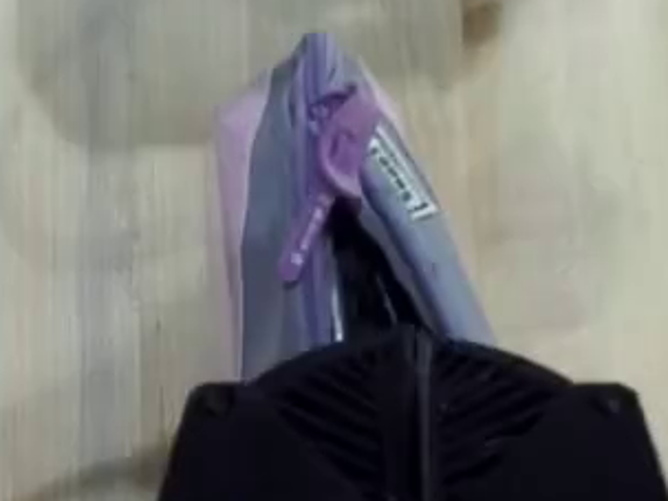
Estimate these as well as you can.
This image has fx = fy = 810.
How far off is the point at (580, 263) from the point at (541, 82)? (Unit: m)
0.081 metres
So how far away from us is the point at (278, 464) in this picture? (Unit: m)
0.133 metres
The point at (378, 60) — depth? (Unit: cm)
34.7 centimetres
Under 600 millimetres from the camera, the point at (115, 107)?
Yes
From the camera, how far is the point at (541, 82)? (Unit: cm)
34.8 centimetres
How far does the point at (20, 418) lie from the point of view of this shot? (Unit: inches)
12.4 inches
